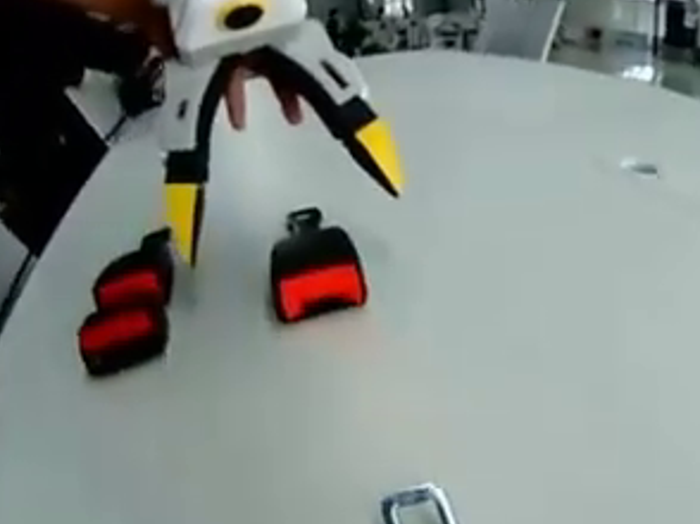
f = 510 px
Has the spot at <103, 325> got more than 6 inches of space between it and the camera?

Yes

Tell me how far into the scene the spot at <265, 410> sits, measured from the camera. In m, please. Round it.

0.22 meters or so.

